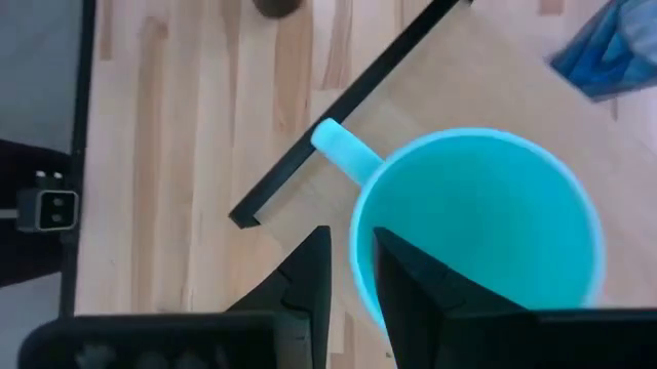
> Quick sanity check: the spot at [332, 46] more than 60 centimeters out from the camera? Answer yes or no.
no
> What's the distance from my viewpoint to the spot at [582, 18]?
That's 34.6 centimeters.
> Report the depth value at the spot at [218, 38].
The camera is 39.3 centimeters from the spot at [218, 38].
